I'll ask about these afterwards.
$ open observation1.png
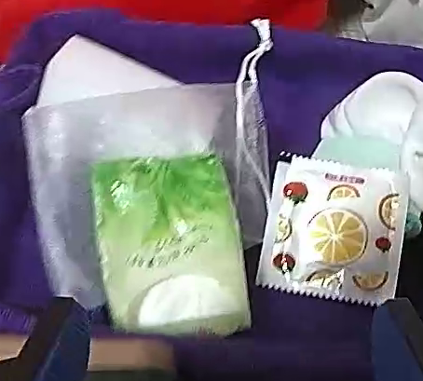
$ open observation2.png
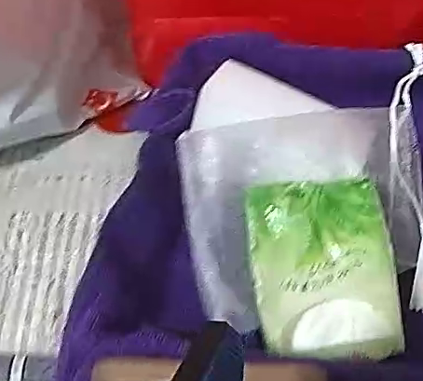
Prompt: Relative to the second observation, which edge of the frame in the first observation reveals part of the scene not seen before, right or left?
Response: right

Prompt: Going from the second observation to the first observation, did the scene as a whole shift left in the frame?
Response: yes

